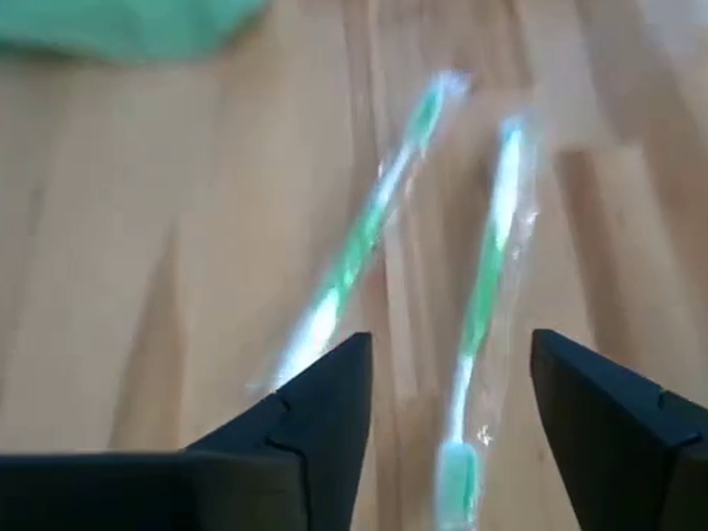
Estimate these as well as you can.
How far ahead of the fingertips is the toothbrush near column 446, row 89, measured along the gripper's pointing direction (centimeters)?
17.9 centimeters
